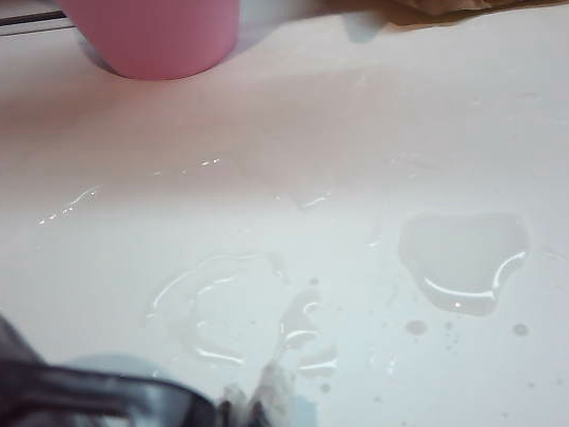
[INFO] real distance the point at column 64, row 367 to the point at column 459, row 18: 10.2 inches.
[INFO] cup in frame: Yes.
